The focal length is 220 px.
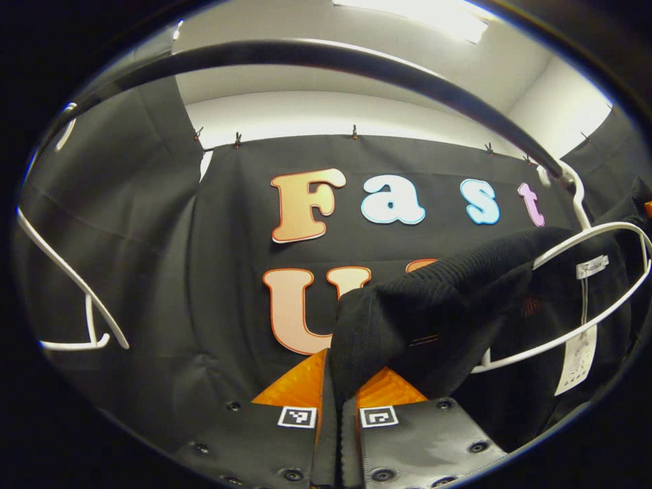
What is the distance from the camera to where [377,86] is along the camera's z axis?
1.355m

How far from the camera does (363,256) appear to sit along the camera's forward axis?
2.186 ft

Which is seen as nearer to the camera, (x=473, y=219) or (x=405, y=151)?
(x=473, y=219)

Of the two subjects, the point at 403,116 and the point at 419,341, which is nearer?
the point at 419,341

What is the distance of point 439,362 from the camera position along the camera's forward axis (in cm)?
13.0

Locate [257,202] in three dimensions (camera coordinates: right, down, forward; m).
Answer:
(-0.256, -0.180, 0.771)

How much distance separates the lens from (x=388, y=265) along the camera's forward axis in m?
0.648

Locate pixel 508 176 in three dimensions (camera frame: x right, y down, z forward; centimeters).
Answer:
(89.5, -38.9, 74.3)

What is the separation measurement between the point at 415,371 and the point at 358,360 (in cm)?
8.5

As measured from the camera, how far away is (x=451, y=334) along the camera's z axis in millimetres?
137

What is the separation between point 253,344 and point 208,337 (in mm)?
160

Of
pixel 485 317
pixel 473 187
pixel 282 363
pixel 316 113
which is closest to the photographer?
pixel 485 317

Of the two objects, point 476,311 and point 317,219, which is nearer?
point 476,311

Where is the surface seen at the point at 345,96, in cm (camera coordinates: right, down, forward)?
(13.4, -137.5, 138.7)

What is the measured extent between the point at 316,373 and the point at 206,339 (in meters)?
0.687

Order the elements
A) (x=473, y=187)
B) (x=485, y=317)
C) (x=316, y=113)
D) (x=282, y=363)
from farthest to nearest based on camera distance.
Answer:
(x=316, y=113)
(x=473, y=187)
(x=282, y=363)
(x=485, y=317)

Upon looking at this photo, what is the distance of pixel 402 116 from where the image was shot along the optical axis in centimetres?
133.5

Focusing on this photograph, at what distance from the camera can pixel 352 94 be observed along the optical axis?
140.4 centimetres

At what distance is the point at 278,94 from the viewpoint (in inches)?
52.90

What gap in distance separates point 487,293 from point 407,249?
21.63 inches

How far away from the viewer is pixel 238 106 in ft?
4.142

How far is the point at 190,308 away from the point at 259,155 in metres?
0.764

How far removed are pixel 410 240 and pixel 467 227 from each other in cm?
24.4
